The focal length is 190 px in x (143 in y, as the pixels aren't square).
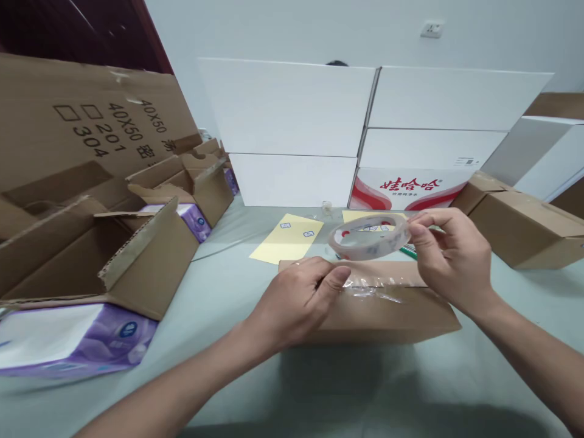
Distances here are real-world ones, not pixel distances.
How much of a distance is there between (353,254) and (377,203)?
0.489 m

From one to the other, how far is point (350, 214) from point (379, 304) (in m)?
0.441

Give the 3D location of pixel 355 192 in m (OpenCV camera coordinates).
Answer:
(0.201, -0.109, 0.583)

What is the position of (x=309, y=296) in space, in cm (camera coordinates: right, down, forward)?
(1.6, 9.1, 16.9)

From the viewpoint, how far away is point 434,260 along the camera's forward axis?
155mm

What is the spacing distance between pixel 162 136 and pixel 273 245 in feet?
1.622

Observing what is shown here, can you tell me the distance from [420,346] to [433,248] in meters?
0.263

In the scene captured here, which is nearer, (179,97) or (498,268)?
(498,268)

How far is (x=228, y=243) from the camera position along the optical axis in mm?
511

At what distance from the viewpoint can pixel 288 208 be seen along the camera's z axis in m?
0.659

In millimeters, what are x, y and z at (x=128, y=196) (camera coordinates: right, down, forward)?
(-358, -65, 482)

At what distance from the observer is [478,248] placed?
13.7 centimetres

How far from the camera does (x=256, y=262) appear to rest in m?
0.457

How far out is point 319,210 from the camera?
622 mm

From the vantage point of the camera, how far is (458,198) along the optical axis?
21.48 inches

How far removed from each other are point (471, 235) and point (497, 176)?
0.652m

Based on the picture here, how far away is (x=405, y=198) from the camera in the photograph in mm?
573

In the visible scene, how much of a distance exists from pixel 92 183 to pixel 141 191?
0.281 feet

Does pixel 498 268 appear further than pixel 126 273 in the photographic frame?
Yes

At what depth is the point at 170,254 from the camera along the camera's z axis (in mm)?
386

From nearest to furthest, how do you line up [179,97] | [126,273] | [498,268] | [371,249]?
1. [371,249]
2. [126,273]
3. [498,268]
4. [179,97]

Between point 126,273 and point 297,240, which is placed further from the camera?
point 297,240

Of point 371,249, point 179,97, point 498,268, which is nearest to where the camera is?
point 371,249
